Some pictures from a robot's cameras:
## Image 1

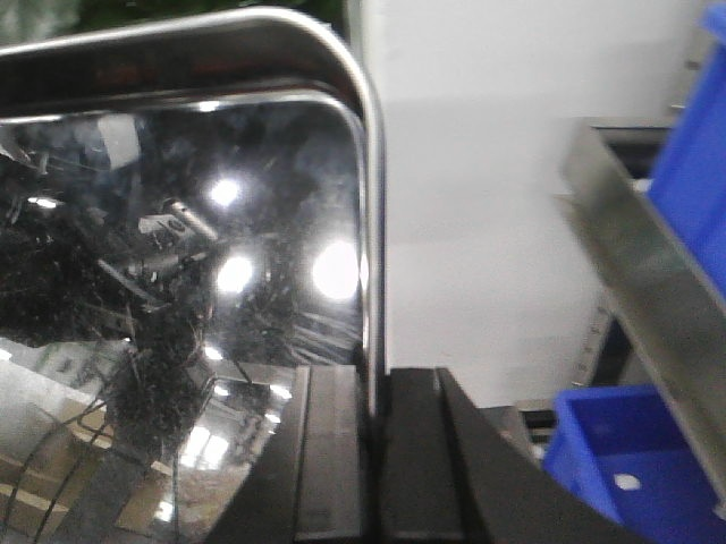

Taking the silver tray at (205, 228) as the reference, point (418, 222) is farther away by 62.4 centimeters.
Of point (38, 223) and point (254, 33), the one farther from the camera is point (38, 223).
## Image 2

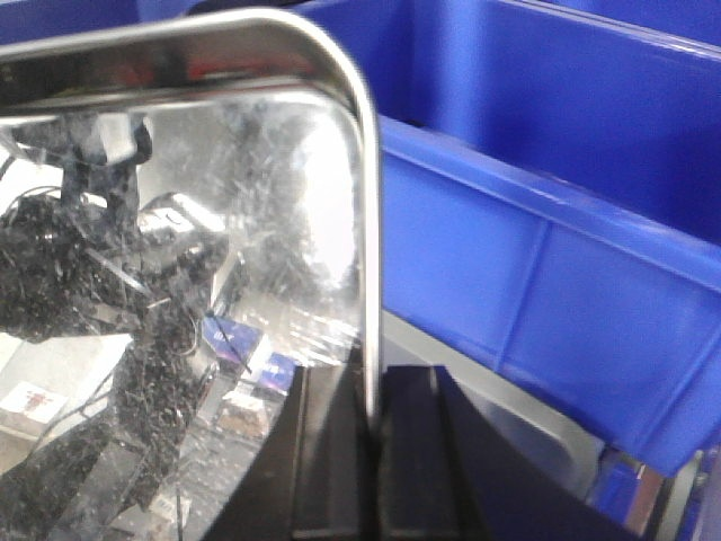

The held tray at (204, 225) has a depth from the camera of 15.8 centimeters.
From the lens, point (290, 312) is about 15.1 centimeters away.
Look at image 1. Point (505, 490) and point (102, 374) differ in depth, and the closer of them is point (505, 490).
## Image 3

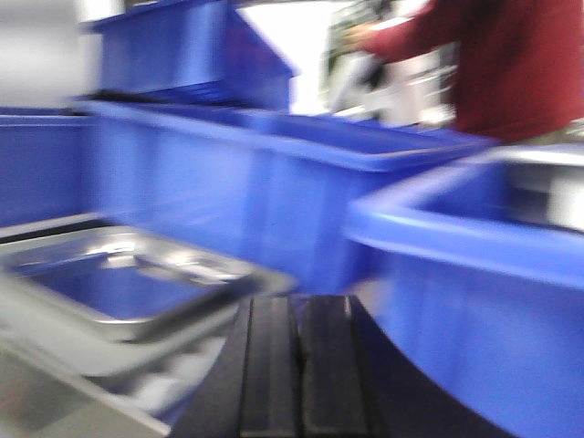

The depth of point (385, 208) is 22.2 centimeters.
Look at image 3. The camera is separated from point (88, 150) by 72.3 centimeters.
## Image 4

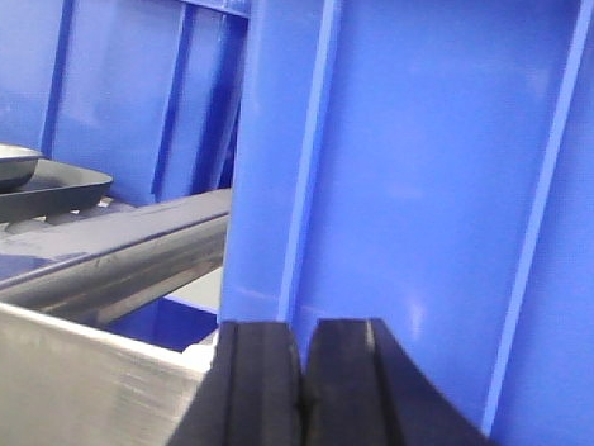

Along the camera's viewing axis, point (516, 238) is 18.6 centimeters out.
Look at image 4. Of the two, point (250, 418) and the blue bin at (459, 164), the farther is the blue bin at (459, 164).
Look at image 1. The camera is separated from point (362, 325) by 14.7 centimeters.
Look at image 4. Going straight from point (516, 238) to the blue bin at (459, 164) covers 2.7 centimeters.
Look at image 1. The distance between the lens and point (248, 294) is 16.2 centimeters.
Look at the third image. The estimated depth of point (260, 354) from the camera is 9.0 centimeters.
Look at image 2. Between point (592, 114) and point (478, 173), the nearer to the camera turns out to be point (478, 173).
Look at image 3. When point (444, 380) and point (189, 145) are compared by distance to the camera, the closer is point (444, 380).
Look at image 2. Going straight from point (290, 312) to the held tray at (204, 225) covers 3.5 centimeters.
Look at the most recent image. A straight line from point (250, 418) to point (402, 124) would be 12.2 centimeters long.
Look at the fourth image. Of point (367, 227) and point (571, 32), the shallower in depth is point (571, 32).
